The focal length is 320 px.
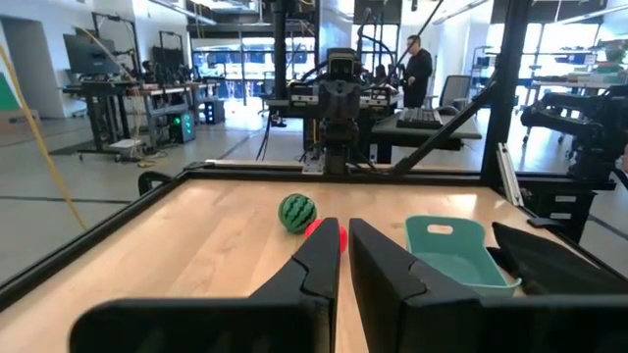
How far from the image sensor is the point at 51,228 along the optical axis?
2.43m

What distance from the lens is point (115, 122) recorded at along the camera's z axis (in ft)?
14.84

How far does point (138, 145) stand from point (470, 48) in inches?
188.85

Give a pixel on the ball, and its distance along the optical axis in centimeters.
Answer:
(297, 212), 51.1 centimeters

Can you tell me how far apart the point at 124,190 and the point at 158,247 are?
126.63 inches

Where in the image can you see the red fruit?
[340,233]

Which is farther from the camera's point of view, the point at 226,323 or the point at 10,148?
the point at 10,148

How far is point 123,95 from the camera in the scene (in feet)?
13.88

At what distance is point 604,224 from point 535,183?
2.66 metres

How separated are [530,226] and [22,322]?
72.5 centimetres

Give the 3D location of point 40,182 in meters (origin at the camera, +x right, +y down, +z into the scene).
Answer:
(-3.020, 0.036, 3.438)

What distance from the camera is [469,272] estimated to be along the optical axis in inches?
16.36

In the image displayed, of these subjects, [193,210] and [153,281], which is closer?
[153,281]

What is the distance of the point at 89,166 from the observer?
400.7 cm

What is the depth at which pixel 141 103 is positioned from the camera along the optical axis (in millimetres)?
4452

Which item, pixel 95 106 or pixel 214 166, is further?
pixel 95 106

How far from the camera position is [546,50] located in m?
4.33

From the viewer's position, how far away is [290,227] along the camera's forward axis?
51.4 centimetres

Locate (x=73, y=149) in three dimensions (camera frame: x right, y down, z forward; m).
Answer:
(-3.411, -0.422, 4.402)
